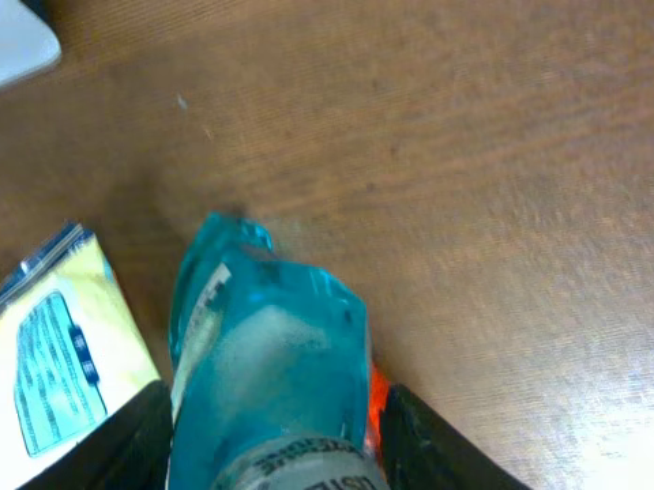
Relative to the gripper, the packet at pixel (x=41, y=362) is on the left.
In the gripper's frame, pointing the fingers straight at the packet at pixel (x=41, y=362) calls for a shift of 9.5 cm to the left and 4.7 cm down.
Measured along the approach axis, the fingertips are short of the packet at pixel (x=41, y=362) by 7.0 cm.
